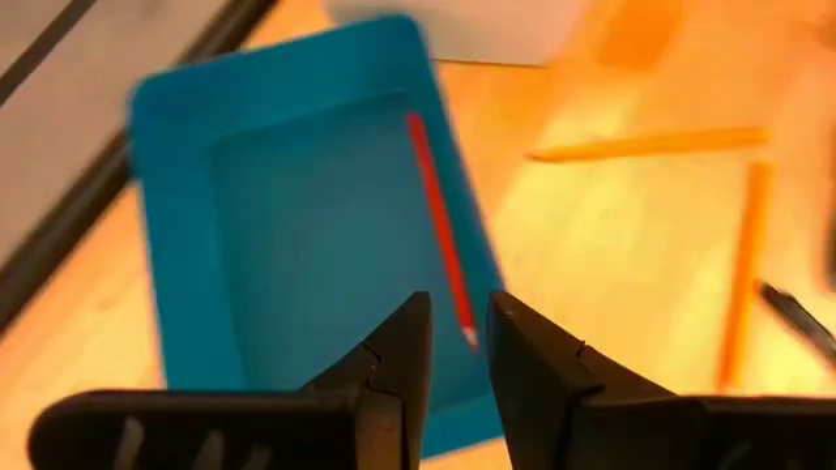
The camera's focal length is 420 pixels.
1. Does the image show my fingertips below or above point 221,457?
The fingertips appear above point 221,457 in the image.
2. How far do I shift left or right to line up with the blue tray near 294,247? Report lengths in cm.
To line the gripper up with the blue tray near 294,247, it needs to move 9.8 centimeters left.
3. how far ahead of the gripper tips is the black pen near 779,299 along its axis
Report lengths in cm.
The forward offset of the black pen near 779,299 from the gripper's fingertips along the gripper's axis is 15.2 centimeters.
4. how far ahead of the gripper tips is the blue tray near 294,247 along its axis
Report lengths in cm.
The axial distance from the jaws to the blue tray near 294,247 is 17.5 centimeters.
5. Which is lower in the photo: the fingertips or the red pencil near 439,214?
The fingertips are lower in the photo.
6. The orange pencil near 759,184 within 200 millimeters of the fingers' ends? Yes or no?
No
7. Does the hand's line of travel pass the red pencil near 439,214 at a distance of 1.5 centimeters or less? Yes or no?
No
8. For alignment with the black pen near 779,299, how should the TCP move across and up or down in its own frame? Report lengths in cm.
In the tool frame, pointing the fingers straight at the black pen near 779,299 calls for a shift of 22.6 centimeters right and 7.7 centimeters down.
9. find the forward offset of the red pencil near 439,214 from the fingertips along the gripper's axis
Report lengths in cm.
Along the gripper's pointing direction, the red pencil near 439,214 lies ahead of the fingertips by 18.8 centimeters.
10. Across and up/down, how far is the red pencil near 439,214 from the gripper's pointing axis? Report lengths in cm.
The sideways and vertical offset from the gripper's axis to the red pencil near 439,214 is 0.2 centimeters right and 3.0 centimeters down.
